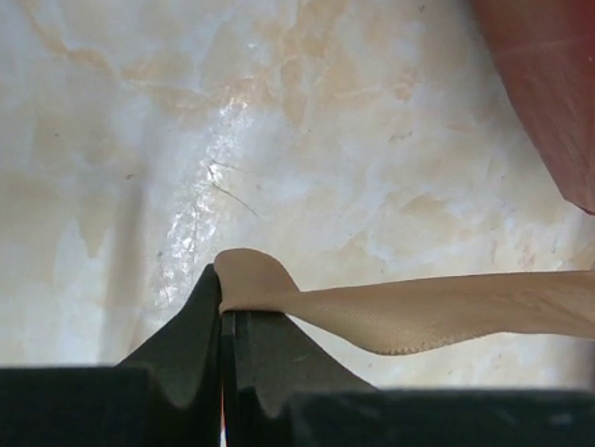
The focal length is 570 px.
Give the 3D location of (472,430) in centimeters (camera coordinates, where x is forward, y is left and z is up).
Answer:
(3.4, -1.0, -1.2)

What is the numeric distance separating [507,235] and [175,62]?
0.171m

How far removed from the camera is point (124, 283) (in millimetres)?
181

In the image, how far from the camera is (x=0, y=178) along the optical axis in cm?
15.1

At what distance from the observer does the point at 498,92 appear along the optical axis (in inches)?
9.05

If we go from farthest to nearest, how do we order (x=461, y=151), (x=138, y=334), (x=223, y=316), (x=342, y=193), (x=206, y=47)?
(x=461, y=151) → (x=342, y=193) → (x=138, y=334) → (x=206, y=47) → (x=223, y=316)

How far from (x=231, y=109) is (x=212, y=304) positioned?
0.278ft

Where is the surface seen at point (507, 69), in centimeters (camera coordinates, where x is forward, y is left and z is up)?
(18.3, -6.5, 4.8)

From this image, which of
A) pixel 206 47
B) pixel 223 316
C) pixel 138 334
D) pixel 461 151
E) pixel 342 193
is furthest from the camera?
pixel 461 151

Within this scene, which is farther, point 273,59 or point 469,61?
point 469,61

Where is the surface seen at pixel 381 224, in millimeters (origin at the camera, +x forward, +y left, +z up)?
(225, -32, 0)

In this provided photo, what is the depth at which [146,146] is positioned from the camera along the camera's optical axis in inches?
6.64

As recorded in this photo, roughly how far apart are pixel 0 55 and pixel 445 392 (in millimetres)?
147

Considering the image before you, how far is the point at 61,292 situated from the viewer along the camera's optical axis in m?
0.171

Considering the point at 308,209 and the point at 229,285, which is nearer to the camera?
the point at 229,285

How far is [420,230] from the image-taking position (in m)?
0.236

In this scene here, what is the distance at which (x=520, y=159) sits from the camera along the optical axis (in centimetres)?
24.9

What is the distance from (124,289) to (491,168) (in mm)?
156

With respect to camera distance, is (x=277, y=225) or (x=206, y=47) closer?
(x=206, y=47)

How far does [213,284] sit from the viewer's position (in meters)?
0.126

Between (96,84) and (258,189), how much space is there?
0.064 metres

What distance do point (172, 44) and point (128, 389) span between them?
0.477 ft

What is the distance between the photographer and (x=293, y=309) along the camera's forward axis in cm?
11.1
